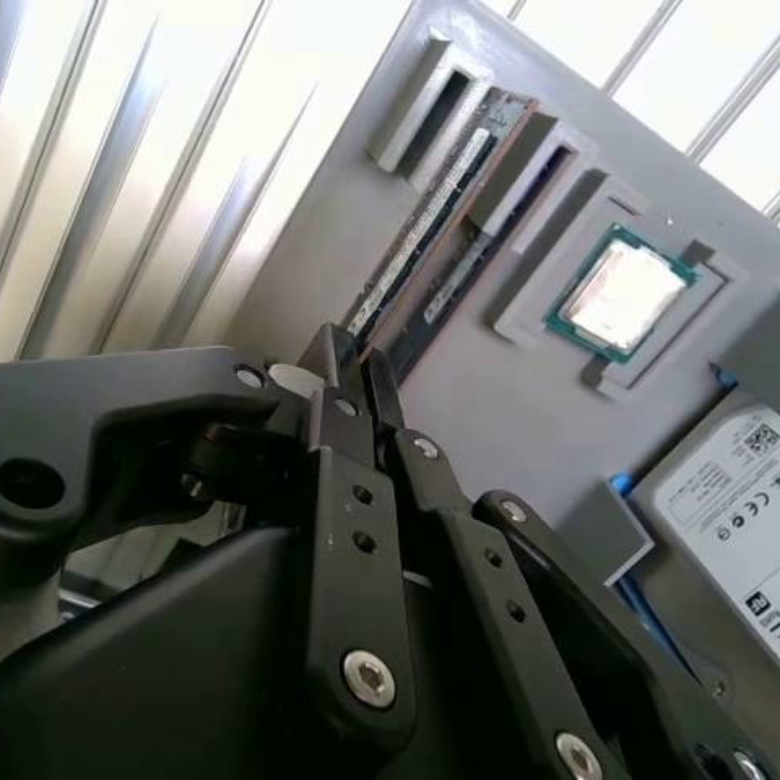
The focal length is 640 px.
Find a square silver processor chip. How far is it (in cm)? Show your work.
Pixel: (629, 288)
Opposite edges: (591, 339), (655, 254)
Size in the image = √((655 - 591)² + (339 - 254)²) = 106 px
Physical size ≈ 3.2 cm
Distance from the camera = focal length · physical size / size in the image = 640 · 3.2 / 106 = 19.3 cm
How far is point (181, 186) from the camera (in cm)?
19.8
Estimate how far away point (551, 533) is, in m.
0.116
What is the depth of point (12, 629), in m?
0.062
